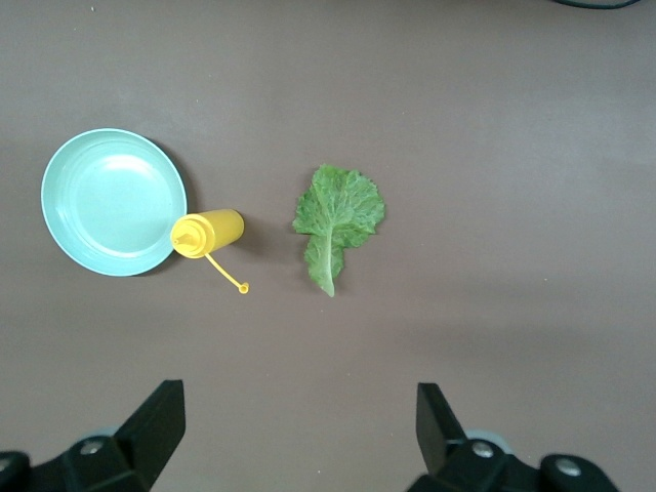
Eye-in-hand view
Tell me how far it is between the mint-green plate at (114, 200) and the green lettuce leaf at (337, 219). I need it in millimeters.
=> My estimate is 312 mm.
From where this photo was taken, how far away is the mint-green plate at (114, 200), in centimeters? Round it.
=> 55 cm or so.
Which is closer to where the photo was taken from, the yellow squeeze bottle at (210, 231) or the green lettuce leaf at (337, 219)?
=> The closer one is the yellow squeeze bottle.
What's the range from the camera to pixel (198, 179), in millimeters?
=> Pixel (198, 179) sits about 548 mm away.
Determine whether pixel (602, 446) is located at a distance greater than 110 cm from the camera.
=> No
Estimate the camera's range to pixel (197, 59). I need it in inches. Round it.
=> I'd estimate 21 in.
